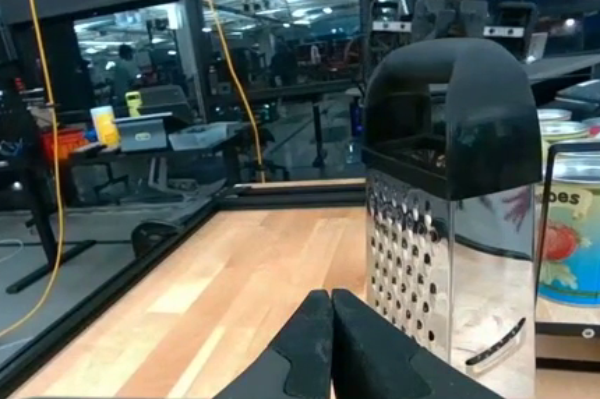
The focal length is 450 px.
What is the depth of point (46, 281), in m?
2.644
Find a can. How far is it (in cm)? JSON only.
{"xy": [592, 200], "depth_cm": 31.5}
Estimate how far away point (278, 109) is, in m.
3.593
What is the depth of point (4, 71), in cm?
199.6
